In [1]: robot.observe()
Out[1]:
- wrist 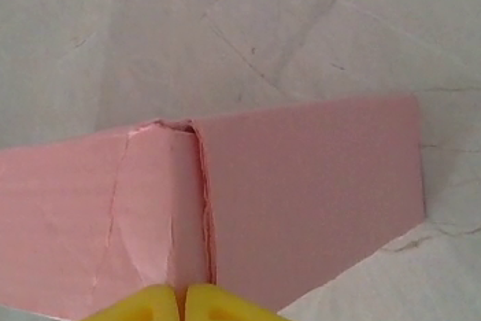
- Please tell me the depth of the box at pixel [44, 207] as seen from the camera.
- The distance between the lens and the box at pixel [44, 207] is 0.126 m.
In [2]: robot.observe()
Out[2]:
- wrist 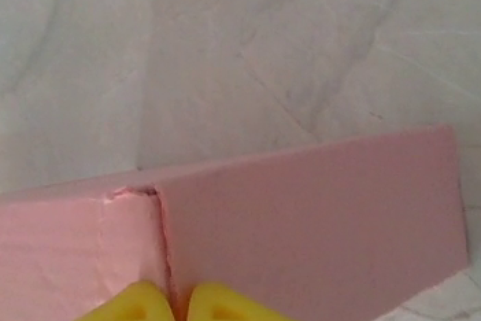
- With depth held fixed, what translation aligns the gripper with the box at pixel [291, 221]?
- Pointing the fingers straight at the box at pixel [291, 221] calls for a shift of 0.022 m right and 0.006 m up.
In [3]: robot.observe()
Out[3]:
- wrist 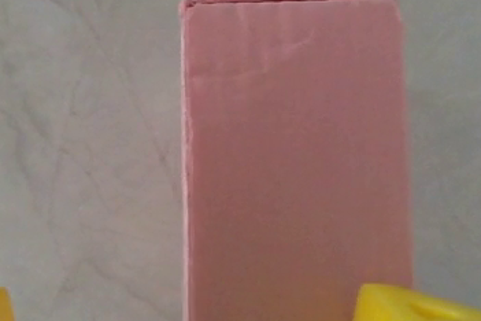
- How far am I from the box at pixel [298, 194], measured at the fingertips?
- The gap between the jaw tips and the box at pixel [298, 194] is about 0.029 m.
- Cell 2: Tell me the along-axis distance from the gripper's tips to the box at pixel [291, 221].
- Counting only the direction the gripper points, the box at pixel [291, 221] is ahead of the jaw tips by 0.019 m.
